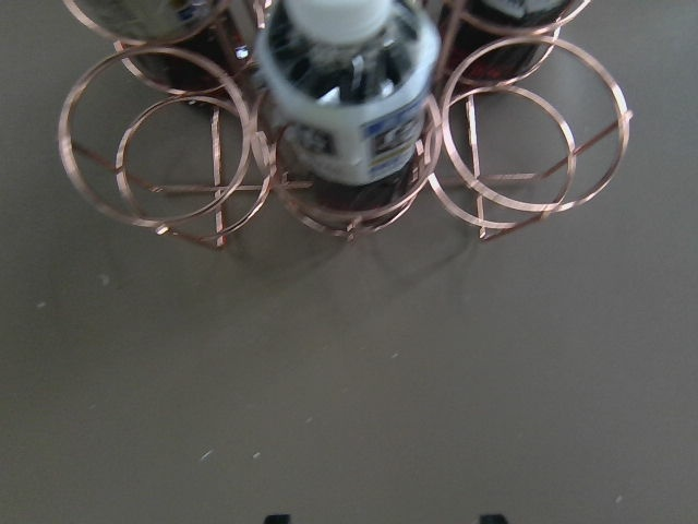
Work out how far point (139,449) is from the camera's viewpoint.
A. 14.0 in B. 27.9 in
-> A. 14.0 in
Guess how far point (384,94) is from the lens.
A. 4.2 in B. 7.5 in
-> B. 7.5 in
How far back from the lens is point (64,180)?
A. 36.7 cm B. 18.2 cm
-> A. 36.7 cm
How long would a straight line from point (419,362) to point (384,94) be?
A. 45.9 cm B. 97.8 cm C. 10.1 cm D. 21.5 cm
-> D. 21.5 cm
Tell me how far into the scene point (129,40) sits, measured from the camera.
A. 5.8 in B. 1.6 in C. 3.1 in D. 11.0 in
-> D. 11.0 in
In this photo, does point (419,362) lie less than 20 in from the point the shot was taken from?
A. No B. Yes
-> B. Yes
